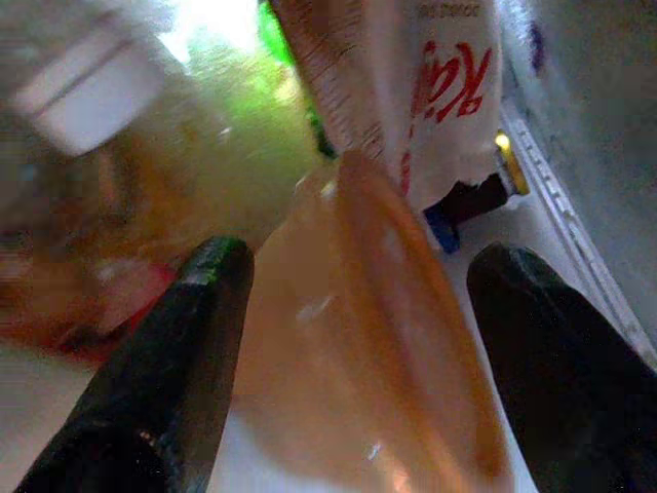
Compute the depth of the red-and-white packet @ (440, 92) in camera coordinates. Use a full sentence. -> Relative to the camera, the red-and-white packet @ (440, 92) sits at a depth of 27.6 cm.
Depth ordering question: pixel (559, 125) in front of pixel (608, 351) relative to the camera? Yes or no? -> no
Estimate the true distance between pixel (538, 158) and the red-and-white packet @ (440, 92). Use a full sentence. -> The estimated distance from the red-and-white packet @ (440, 92) to pixel (538, 158) is 25.3 cm.
